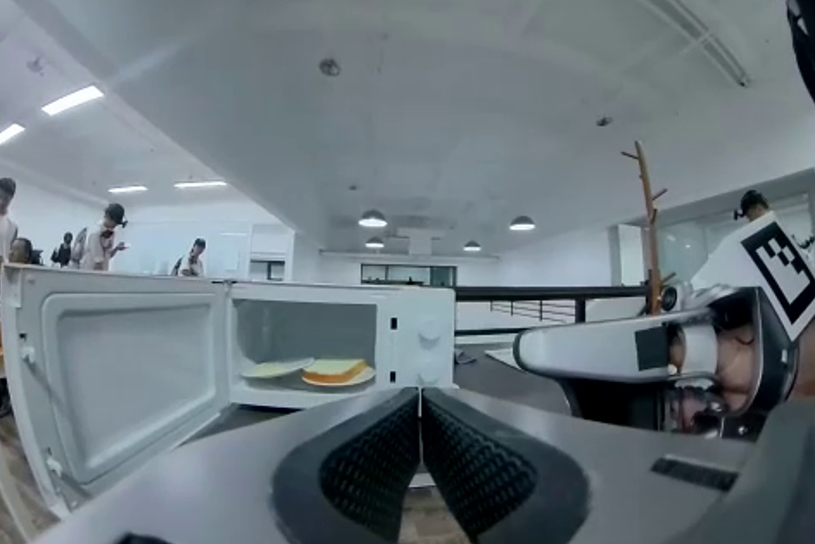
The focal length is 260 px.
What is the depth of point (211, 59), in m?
1.480
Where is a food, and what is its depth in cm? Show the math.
Pixel: (327, 370)
Endpoints: (304, 372), (363, 372)
Apparent size = 363 − 304 = 59 px
Actual size ≈ 11.6 cm
Distance = focal length × actual size / apparent size = 260 × 11.6 / 59 = 51.1 cm
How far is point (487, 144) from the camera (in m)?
3.823
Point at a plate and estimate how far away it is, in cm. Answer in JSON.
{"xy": [285, 366], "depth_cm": 47.7}
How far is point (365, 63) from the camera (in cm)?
243.5
